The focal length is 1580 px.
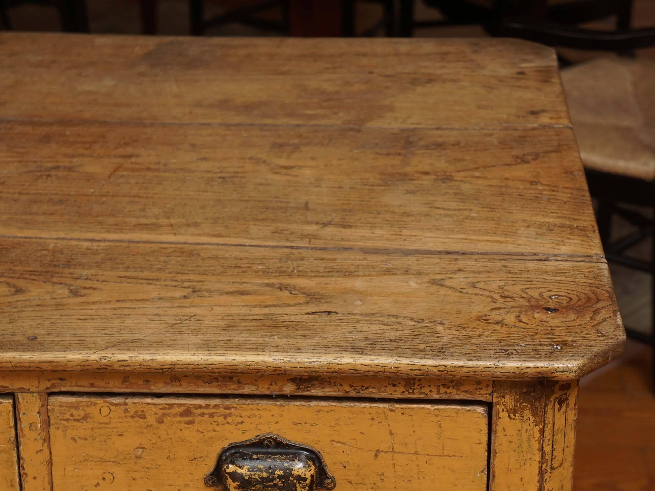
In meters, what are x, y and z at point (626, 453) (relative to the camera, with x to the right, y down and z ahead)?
(0.53, 0.37, 2.83)

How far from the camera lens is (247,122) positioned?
67.8 inches

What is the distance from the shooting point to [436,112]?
5.74 feet

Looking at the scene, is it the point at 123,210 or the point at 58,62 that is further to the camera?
the point at 58,62

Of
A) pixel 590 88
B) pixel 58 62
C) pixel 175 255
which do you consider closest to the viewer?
pixel 175 255

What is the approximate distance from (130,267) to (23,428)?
0.49 ft

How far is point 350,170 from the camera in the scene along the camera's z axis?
4.96ft

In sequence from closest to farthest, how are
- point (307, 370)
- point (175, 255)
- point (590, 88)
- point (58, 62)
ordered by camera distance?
point (307, 370) → point (175, 255) → point (58, 62) → point (590, 88)

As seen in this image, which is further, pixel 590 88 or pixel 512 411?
pixel 590 88

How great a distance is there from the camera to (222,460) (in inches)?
46.7

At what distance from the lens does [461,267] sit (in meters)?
1.22

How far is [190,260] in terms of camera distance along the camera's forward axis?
1.25 m

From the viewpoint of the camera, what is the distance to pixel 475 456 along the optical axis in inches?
46.1

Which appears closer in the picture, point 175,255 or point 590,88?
point 175,255

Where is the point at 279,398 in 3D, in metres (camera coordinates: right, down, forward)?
(-0.04, 0.11, 1.18)

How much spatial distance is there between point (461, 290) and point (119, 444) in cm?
28

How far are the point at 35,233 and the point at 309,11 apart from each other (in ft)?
11.8

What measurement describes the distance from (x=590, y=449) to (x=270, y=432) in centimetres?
176

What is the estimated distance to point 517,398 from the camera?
1.13 metres

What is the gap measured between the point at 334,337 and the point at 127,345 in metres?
0.14

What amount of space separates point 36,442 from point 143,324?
0.15m

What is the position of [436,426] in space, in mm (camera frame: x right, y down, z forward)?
(80, 133, 1162)

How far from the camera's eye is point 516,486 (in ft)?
3.86
